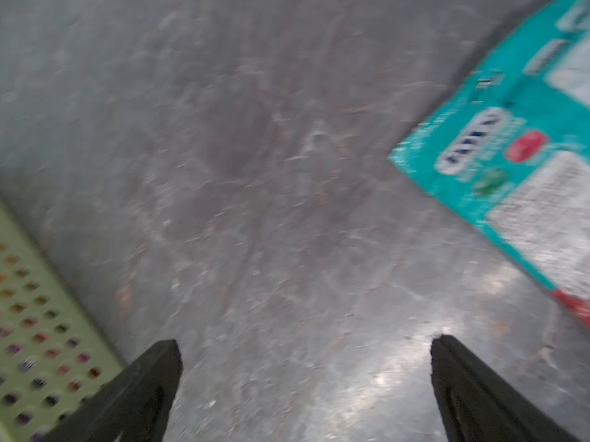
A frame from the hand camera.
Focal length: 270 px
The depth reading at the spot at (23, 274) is 23.7 centimeters.
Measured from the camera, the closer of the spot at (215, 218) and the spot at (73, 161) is the spot at (215, 218).
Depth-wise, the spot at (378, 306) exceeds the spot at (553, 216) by 5.5 centimeters.
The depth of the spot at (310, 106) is 18.8 centimeters.
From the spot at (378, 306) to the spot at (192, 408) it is 17.4 centimeters.
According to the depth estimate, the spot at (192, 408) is 23.3 centimeters from the camera.
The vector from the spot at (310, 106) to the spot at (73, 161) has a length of 22.0 centimeters.
